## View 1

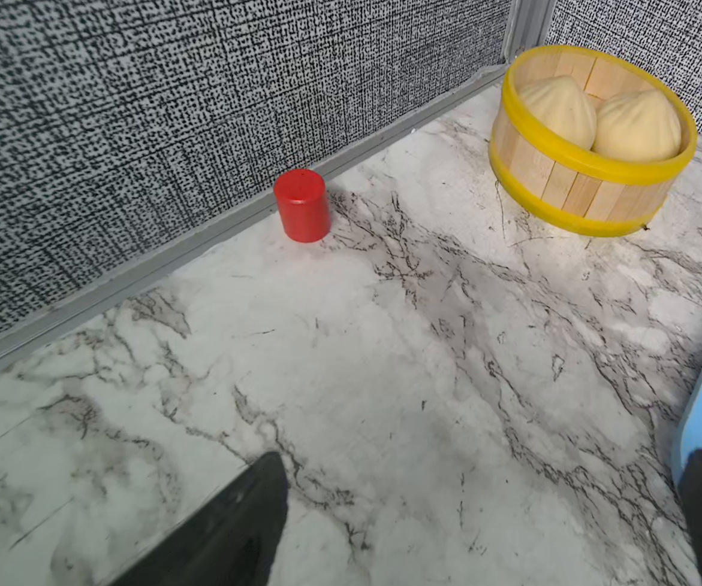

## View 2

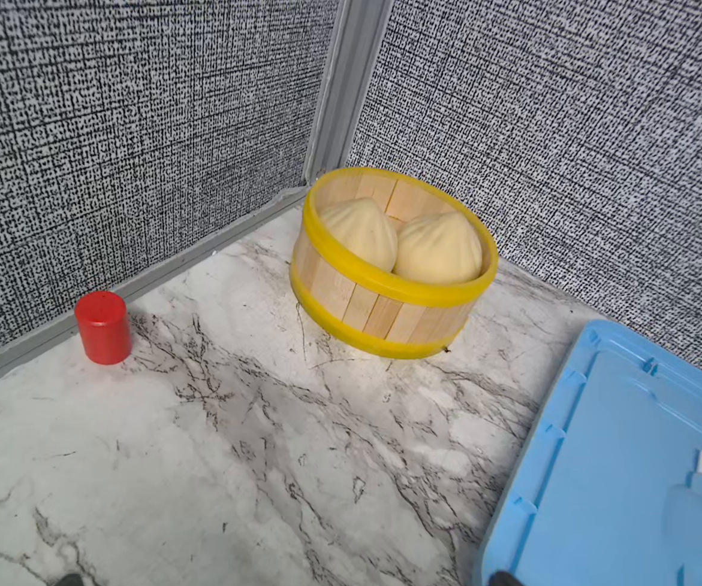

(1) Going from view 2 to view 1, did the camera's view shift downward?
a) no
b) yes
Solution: b) yes
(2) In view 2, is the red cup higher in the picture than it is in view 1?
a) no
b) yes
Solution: a) no
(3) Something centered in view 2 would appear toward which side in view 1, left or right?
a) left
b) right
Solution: b) right
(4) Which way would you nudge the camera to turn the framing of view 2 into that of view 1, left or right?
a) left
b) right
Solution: a) left
